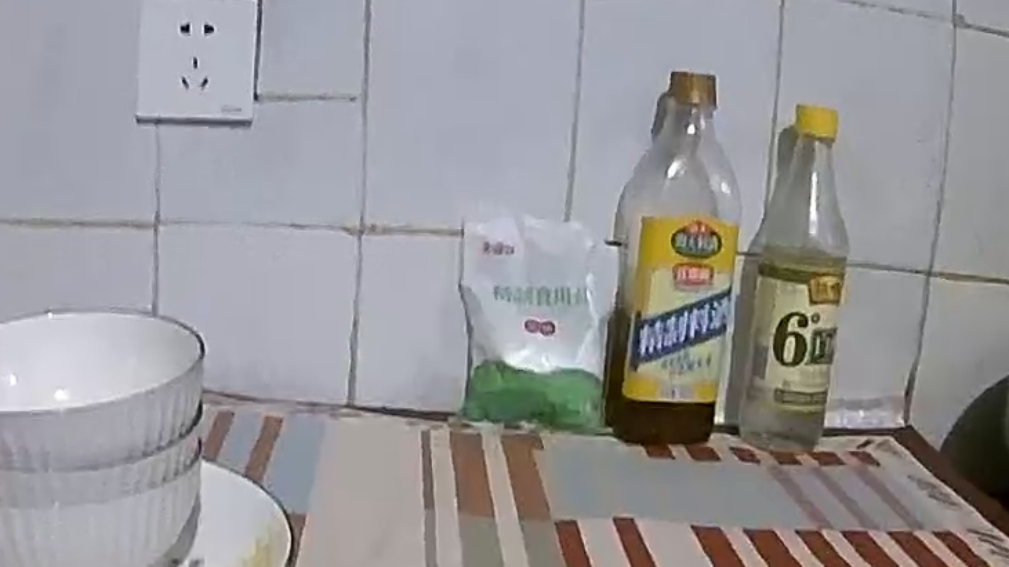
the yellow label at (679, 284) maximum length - 0.13m
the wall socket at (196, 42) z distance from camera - 0.71m
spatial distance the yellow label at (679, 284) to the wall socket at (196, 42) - 0.38m
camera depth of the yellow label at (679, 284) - 0.68m
